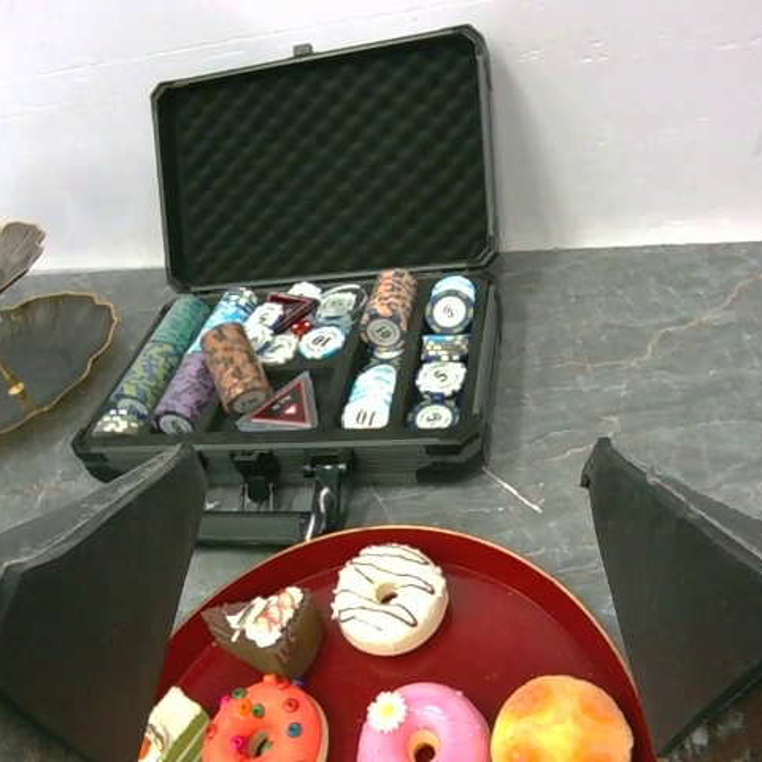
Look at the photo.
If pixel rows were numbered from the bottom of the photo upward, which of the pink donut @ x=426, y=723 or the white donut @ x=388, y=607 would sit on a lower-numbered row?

the pink donut

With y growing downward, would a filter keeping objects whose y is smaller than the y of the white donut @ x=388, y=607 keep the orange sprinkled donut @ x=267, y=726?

no

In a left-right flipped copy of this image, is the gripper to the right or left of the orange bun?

right

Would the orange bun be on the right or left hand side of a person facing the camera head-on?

left

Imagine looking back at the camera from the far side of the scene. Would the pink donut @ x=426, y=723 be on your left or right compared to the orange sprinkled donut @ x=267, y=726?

left

